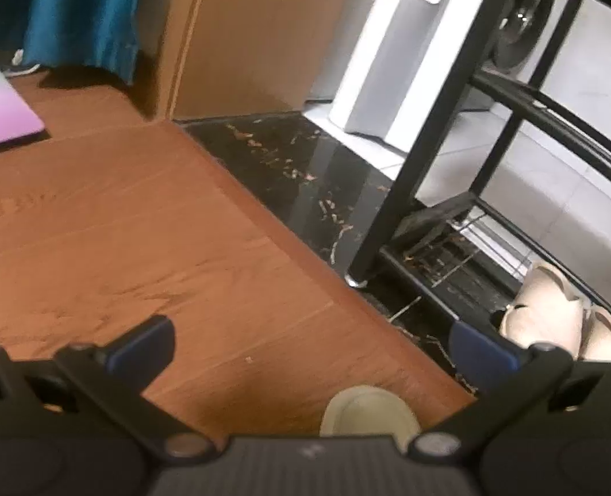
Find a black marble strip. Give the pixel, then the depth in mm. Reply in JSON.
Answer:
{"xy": [306, 172], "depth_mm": 622}

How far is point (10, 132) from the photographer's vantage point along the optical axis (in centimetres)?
42.5

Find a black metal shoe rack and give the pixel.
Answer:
(559, 103)

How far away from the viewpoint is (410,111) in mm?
746

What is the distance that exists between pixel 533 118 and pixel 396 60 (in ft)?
1.52

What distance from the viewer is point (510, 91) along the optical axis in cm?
30.8

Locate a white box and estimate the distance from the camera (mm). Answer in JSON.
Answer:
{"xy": [410, 57], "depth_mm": 693}

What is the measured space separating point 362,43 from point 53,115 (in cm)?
54.0

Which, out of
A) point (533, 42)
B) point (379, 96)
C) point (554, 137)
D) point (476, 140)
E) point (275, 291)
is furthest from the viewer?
point (533, 42)

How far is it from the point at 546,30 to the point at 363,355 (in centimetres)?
157.4

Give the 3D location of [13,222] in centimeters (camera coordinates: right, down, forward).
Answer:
(-29.3, -2.0, 35.4)

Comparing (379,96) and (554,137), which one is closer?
(554,137)

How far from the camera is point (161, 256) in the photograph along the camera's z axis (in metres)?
0.40

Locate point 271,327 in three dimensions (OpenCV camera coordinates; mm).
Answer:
(-31, 72, 380)

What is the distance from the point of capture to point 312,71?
2.393 ft

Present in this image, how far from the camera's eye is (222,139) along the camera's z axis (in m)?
0.61

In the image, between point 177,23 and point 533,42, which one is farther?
point 533,42

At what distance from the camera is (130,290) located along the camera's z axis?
355 mm

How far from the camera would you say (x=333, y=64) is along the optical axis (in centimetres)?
79.9

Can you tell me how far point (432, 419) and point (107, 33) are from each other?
64.3cm
